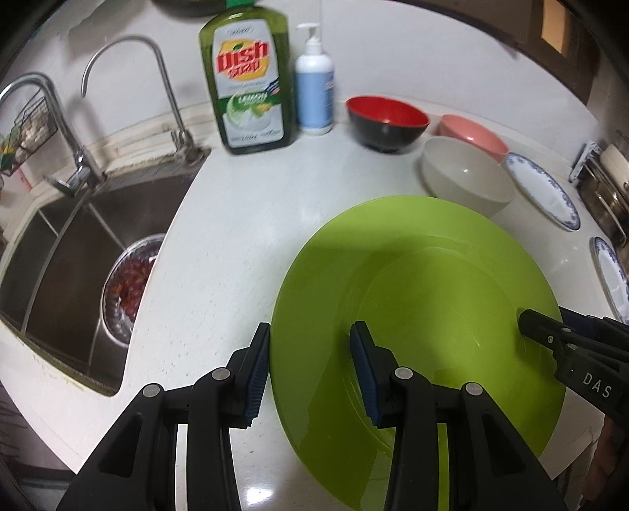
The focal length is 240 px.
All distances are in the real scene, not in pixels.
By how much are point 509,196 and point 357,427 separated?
275mm

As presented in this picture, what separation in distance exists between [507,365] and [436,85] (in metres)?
0.419

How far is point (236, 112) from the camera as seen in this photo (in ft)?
0.798

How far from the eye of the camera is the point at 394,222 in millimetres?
148

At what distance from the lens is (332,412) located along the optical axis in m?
0.090

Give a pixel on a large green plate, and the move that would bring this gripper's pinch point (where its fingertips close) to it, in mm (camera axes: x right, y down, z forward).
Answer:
[417,315], offset (62, -6, -1)

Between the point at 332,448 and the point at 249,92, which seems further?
the point at 249,92

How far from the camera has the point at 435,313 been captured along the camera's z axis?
0.427 feet

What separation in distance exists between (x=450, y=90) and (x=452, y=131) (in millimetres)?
118

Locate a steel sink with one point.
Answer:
(75, 252)

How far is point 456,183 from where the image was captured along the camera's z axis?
0.193m

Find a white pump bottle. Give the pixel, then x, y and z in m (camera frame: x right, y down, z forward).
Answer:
(315, 87), at (0.005, -0.240, 0.259)

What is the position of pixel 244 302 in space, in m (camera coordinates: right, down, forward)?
(-0.053, 0.029, 0.183)

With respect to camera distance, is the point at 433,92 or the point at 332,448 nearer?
the point at 332,448

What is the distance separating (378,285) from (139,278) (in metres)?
0.394

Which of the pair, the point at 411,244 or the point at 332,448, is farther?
the point at 411,244

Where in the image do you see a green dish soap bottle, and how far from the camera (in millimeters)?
[250,83], 214 millimeters

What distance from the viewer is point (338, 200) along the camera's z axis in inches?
9.65

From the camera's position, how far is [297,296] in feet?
0.374

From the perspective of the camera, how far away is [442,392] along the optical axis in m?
0.067

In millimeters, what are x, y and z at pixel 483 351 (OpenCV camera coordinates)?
(107, 53, 115)
